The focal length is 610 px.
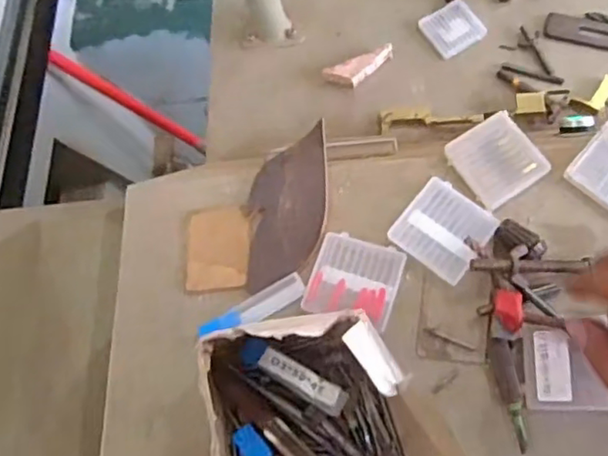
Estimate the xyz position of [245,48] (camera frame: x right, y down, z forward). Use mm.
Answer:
(-57, -187, 633)

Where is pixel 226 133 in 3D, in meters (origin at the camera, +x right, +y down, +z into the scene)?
(-0.071, -0.093, 0.602)

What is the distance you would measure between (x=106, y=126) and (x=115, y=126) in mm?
32

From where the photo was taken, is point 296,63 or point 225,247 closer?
point 225,247

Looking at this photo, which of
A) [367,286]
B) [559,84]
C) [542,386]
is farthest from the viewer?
[559,84]

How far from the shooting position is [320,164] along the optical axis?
416 millimetres

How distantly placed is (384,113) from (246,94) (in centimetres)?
14.0

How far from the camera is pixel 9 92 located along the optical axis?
102.2 centimetres

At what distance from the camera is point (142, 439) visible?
388 millimetres

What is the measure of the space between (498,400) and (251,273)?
17.0 centimetres

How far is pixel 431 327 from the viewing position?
37.5cm

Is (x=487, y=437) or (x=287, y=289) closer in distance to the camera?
(x=487, y=437)

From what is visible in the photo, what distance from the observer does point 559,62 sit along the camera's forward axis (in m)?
0.562

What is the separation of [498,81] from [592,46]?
10.6 cm

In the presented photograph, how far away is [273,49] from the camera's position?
0.628 m

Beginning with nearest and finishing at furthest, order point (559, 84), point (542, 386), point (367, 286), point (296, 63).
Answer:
point (542, 386) < point (367, 286) < point (559, 84) < point (296, 63)

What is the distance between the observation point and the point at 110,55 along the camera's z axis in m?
1.936

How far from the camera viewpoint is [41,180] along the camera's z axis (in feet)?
3.882

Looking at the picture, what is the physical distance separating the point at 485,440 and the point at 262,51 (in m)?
0.437

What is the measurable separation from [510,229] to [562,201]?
0.046 m

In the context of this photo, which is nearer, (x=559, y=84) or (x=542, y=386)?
(x=542, y=386)

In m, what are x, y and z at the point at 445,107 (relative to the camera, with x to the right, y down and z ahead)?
(0.141, -0.119, 0.574)

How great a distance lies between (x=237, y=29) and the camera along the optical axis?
0.636m
